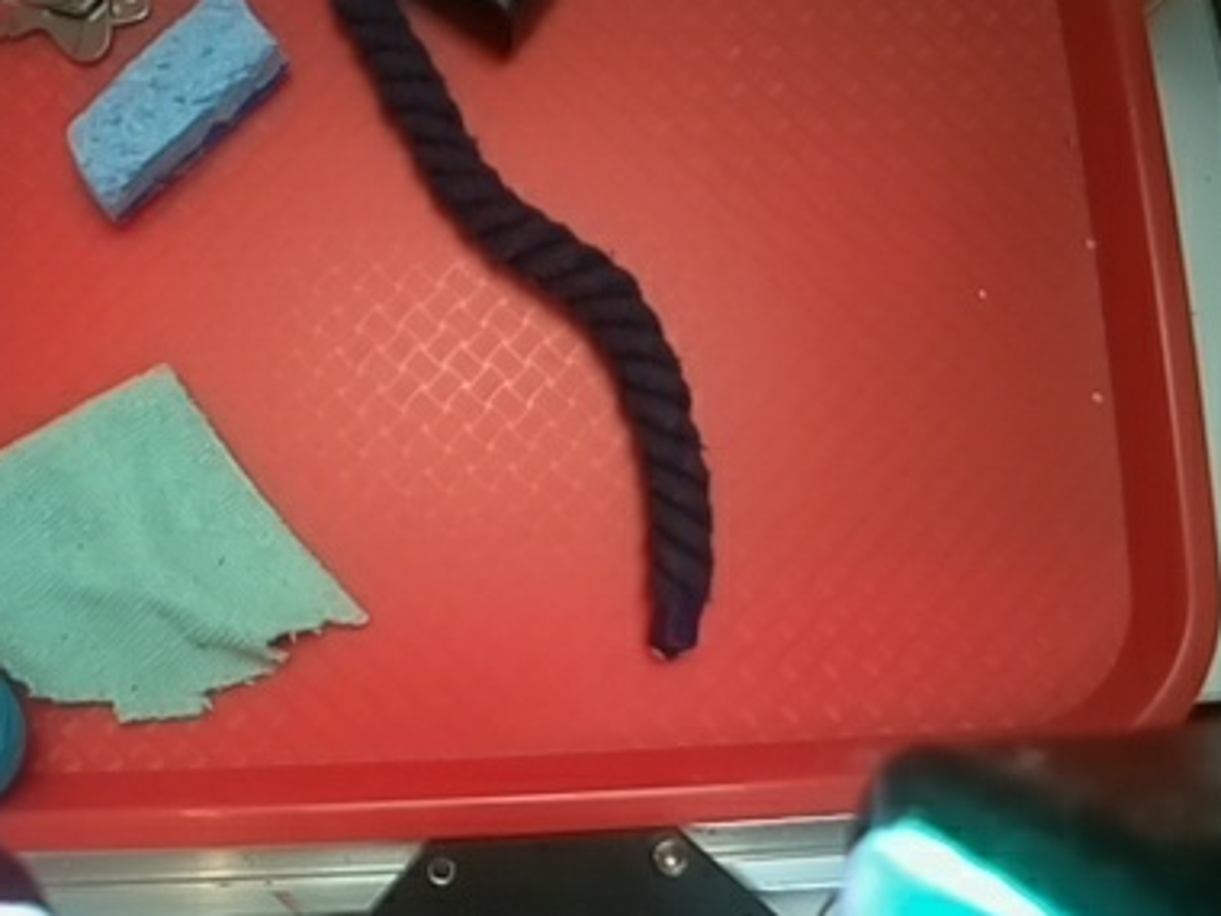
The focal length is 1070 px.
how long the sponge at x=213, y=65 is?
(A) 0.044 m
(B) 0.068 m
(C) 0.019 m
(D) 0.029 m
(B) 0.068 m
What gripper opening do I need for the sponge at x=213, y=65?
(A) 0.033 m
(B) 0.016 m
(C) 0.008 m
(A) 0.033 m
